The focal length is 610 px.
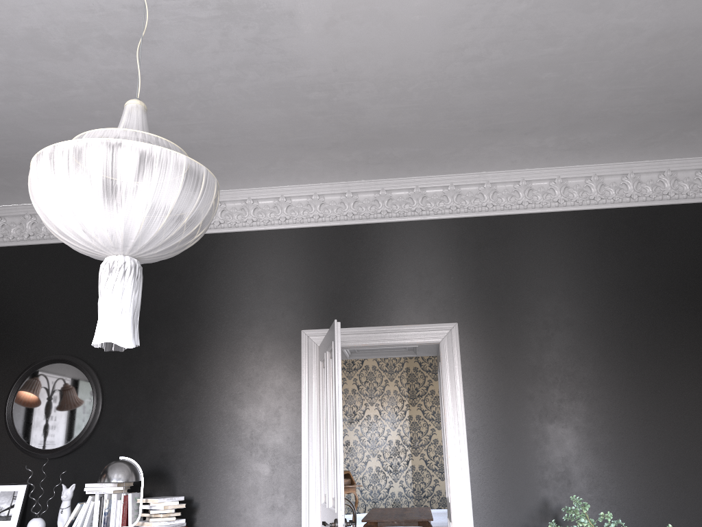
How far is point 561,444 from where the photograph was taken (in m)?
4.98

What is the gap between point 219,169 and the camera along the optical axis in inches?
214

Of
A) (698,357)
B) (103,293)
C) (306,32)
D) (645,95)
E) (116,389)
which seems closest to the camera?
(103,293)

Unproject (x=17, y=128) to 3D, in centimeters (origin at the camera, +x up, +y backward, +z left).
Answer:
(113, -468, 257)

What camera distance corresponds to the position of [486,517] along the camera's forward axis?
16.0 ft

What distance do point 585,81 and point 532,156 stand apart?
43.3 inches

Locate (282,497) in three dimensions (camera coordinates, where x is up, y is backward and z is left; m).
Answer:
(-1.86, -5.09, 0.57)

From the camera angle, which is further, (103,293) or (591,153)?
(591,153)

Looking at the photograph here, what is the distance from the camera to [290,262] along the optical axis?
569 centimetres

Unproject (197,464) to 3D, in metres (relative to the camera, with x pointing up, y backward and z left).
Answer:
(-1.62, -5.24, 1.32)

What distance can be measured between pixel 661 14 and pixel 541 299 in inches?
97.1

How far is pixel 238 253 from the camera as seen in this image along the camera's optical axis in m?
5.76

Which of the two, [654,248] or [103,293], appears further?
[654,248]

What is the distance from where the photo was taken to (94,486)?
4966 mm

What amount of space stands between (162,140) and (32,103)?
8.01 ft

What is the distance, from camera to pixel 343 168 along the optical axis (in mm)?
5462

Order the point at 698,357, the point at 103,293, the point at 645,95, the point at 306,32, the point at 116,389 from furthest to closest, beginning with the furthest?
the point at 116,389 > the point at 698,357 > the point at 645,95 > the point at 306,32 > the point at 103,293

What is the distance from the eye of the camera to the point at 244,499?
5.12m

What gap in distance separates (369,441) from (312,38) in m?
10.8

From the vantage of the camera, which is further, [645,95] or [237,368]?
[237,368]

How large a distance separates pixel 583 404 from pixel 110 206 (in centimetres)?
417

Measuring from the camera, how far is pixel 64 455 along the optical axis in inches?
211

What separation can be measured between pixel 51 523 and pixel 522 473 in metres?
4.01
